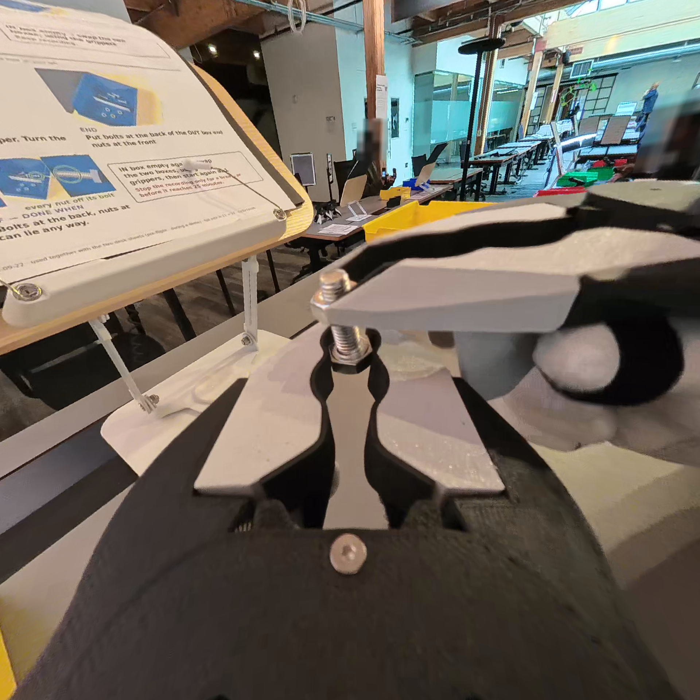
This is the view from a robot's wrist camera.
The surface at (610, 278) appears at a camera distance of 6.8 centimeters.
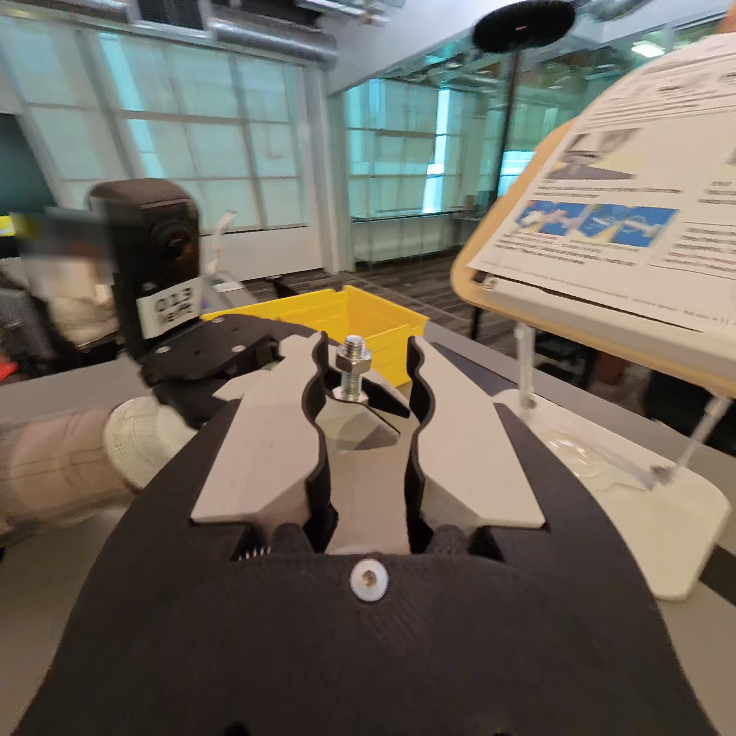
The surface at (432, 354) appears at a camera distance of 11.6 centimeters.
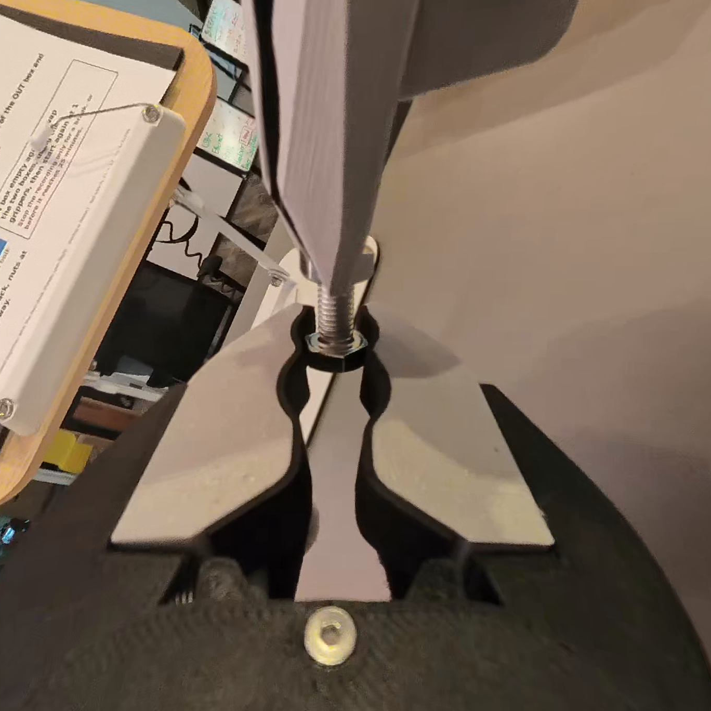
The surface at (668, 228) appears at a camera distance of 18.6 centimeters.
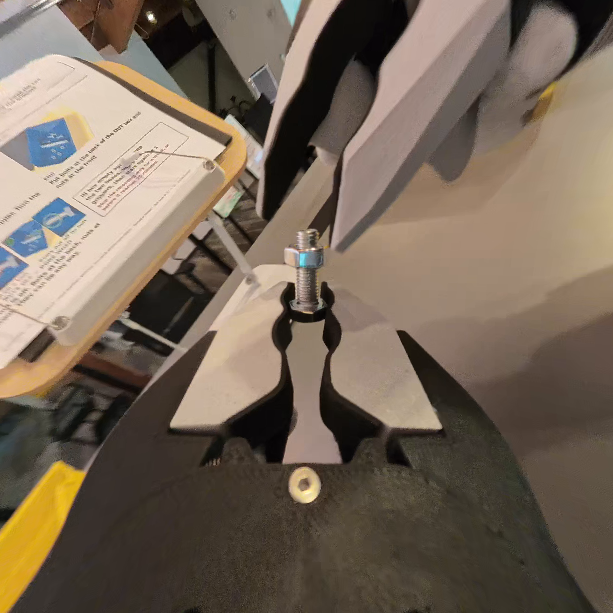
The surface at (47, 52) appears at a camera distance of 297.0 centimeters.
